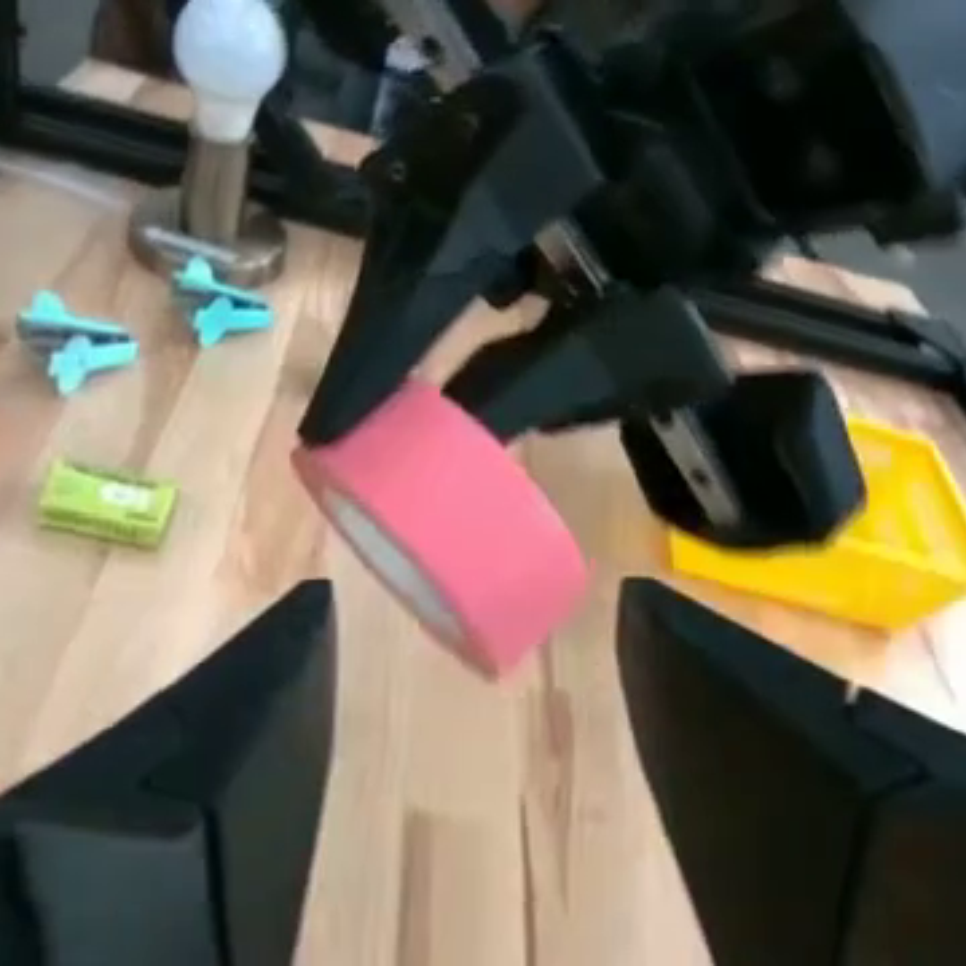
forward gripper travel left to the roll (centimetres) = 4
